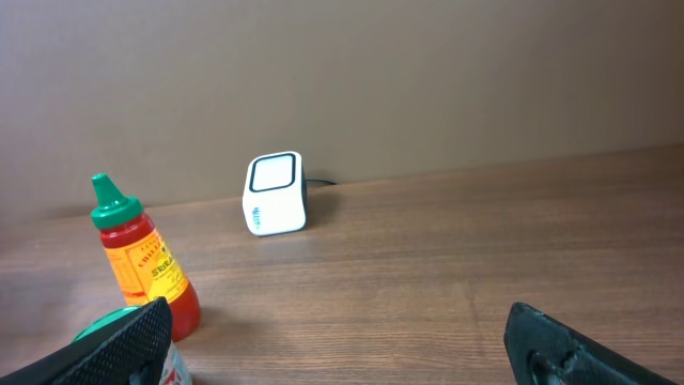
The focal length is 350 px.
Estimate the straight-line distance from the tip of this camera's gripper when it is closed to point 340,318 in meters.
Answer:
0.268

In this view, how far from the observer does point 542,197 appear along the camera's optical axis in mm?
483

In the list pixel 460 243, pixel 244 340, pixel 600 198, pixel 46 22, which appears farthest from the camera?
pixel 46 22

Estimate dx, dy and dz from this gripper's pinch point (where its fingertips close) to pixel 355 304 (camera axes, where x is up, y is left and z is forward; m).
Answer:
(-0.082, -0.018, 0.265)

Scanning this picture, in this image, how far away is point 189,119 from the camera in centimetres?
62.4

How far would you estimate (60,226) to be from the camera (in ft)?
2.332

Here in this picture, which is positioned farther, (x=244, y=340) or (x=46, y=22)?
(x=46, y=22)

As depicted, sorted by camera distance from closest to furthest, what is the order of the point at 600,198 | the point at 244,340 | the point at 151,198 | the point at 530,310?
the point at 530,310 < the point at 244,340 < the point at 600,198 < the point at 151,198

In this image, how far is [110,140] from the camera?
0.660 metres

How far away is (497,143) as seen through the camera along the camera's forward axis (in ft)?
1.920

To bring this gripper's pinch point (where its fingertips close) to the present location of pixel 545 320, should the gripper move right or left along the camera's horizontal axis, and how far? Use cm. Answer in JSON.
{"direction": "right", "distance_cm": 4.8}

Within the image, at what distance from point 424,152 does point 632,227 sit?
30.3 centimetres

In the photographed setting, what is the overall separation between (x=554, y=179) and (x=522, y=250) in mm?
198

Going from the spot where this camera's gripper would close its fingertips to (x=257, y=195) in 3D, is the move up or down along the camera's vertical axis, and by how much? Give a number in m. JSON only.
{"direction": "up", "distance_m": 0.029}

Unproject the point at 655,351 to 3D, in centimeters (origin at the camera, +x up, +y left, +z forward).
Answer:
(-12.1, -24.0, 26.0)

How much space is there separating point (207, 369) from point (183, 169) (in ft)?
1.472

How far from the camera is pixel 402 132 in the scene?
0.594m

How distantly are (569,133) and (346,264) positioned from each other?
0.435m

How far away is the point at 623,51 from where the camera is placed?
50.4 centimetres

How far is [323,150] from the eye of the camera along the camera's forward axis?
2.046 ft

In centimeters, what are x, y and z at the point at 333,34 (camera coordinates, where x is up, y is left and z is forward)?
(24.2, 0.7, 53.5)

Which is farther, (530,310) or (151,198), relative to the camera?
(151,198)

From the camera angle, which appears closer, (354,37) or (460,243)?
(460,243)

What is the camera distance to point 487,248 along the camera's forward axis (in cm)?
40.3

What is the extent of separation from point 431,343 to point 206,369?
0.206m

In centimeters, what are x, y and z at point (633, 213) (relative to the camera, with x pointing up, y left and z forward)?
(-2.7, -35.7, 41.6)

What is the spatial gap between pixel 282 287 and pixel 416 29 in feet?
1.362
